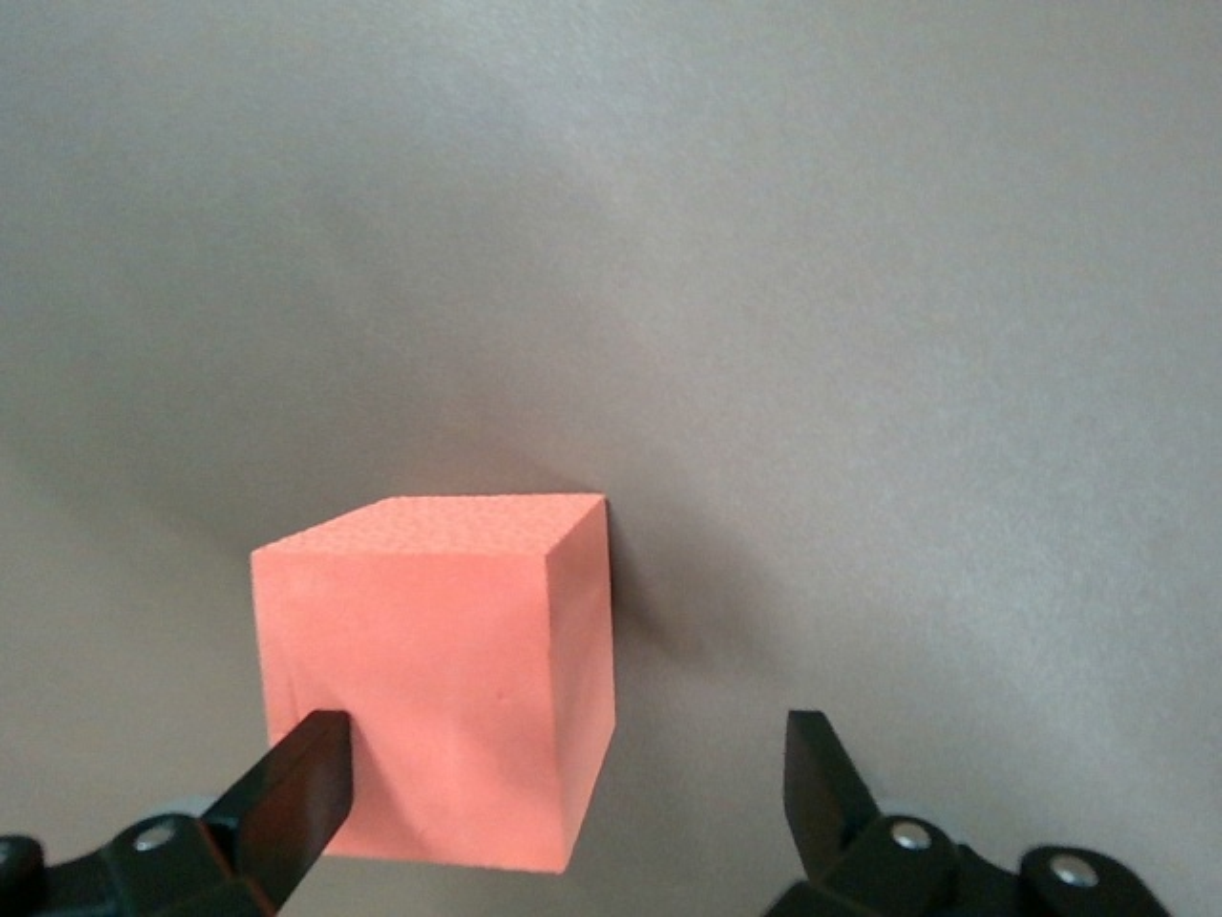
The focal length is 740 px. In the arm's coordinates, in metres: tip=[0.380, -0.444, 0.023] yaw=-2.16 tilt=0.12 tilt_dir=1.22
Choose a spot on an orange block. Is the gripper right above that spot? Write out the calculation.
Orange block: at (447, 619)
Spot straight below the gripper: (570, 746)
Error right in the image ≈ -0.018 m
Error up in the image ≈ 0.036 m
Image right, in the arm's axes = (cos(yaw), sin(yaw)) = (cos(-2.16), sin(-2.16)) = (-0.556, -0.831)
Image up, in the arm's axes = (-sin(yaw), cos(yaw)) = (0.831, -0.556)
Move = error right × image right + error up × image up = -0.018 × (-0.556, -0.831) + 0.036 × (0.831, -0.556) = (0.040, -0.005) m
Target = tip + move = (0.380, -0.444) + (0.040, -0.005) = (0.420, -0.449) m
Distance to move = √(0.040² + (-0.005)²) = 0.040 m
Lined up (within 0.02 m)? 0.040 ≥ 0.02, so no
